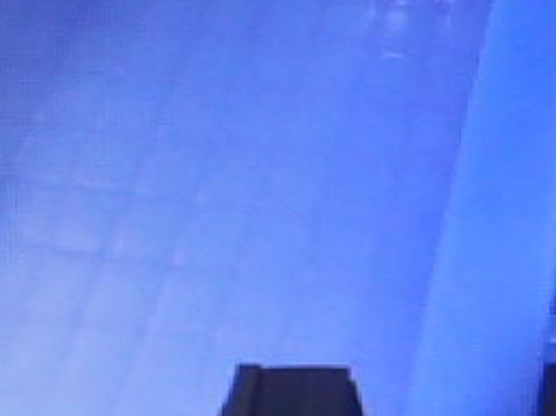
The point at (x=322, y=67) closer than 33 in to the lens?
yep
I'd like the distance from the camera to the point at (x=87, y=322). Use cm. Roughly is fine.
~32 cm
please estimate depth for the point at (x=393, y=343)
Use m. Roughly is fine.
~0.30 m
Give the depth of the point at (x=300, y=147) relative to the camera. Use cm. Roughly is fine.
~34 cm
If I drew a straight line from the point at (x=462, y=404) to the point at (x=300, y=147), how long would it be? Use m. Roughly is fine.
~0.23 m
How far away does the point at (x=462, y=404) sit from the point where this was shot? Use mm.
~113 mm
